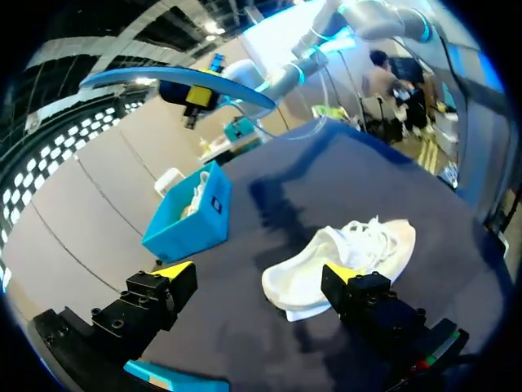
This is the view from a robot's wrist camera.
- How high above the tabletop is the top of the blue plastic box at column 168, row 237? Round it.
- The top of the blue plastic box at column 168, row 237 is 14 centimetres above the tabletop.
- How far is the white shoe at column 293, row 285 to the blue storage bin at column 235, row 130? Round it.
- The actual distance between the white shoe at column 293, row 285 and the blue storage bin at column 235, row 130 is close to 163 centimetres.
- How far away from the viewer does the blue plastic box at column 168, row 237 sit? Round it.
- The distance from the camera to the blue plastic box at column 168, row 237 is 49 centimetres.
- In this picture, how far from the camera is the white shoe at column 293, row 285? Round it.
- Along the camera's viewing axis, the white shoe at column 293, row 285 is 25 centimetres out.
